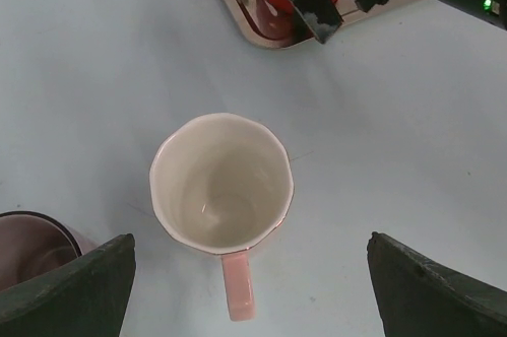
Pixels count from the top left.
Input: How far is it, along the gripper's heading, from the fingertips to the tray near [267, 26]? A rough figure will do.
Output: 11 inches
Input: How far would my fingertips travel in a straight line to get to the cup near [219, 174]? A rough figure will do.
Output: 6 inches
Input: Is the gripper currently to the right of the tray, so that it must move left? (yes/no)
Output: No
